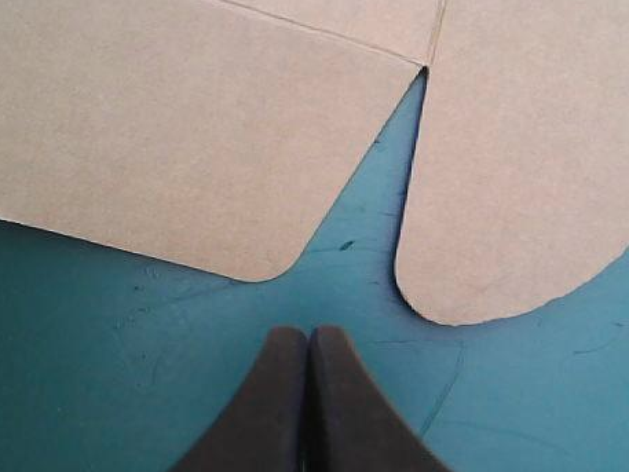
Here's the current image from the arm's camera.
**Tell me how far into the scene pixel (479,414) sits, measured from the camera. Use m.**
0.25 m.

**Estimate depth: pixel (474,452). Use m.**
0.25 m.

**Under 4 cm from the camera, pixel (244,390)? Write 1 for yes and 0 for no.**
0

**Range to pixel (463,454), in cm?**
24 cm.

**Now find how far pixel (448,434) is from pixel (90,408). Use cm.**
13 cm.

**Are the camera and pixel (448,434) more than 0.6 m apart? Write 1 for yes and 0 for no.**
0

